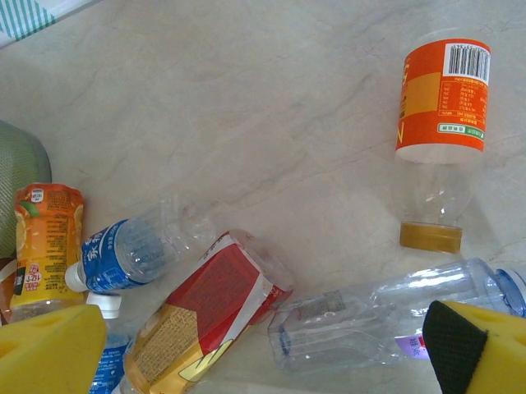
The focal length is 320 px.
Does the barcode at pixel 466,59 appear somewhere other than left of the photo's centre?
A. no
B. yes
B
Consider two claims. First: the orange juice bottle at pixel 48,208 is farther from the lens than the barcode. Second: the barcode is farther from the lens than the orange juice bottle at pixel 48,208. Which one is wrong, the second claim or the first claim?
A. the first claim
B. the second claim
B
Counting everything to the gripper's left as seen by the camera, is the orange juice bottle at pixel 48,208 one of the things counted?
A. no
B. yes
B
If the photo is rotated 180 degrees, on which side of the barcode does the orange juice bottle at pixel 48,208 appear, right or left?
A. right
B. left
A
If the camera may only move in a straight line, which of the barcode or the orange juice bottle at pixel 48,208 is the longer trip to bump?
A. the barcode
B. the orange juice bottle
B
